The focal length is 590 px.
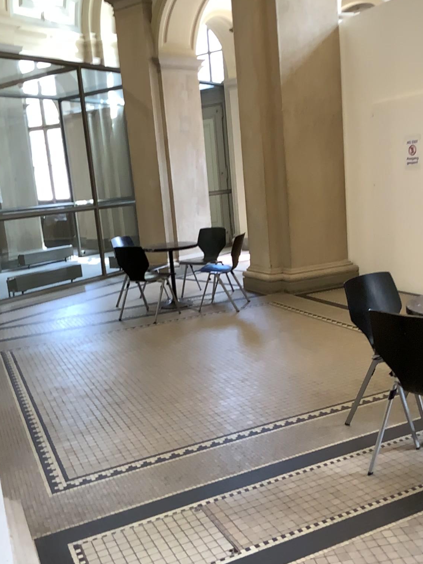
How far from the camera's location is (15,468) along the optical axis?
3.11 meters

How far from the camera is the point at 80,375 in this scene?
462cm

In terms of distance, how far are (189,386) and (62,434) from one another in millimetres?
987

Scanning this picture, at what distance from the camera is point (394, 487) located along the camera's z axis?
2.65 metres

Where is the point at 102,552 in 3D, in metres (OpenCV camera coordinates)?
(-0.43, 1.08, 2.36)

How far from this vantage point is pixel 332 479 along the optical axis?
2.76 m

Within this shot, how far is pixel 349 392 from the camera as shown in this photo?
12.7ft

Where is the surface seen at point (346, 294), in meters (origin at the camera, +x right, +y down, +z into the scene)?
(0.76, 0.07, 3.36)

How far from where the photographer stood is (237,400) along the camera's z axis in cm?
385

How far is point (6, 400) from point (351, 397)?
2325mm

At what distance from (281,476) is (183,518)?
542mm

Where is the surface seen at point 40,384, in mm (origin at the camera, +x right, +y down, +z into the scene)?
(-1283, 767, 4466)

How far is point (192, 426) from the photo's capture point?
3.53 meters

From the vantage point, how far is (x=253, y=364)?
14.8 feet

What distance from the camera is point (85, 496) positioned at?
2.81 meters
